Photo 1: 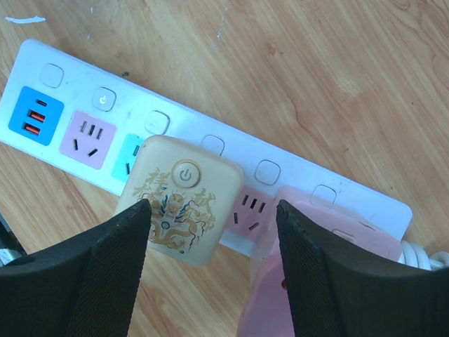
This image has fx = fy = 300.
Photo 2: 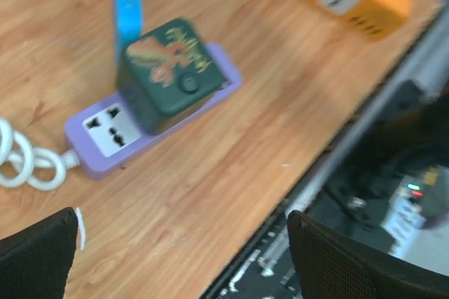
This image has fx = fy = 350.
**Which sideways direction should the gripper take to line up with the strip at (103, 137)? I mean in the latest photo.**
left

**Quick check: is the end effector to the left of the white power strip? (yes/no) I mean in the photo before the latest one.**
No

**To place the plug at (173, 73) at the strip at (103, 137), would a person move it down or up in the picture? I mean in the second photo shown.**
down

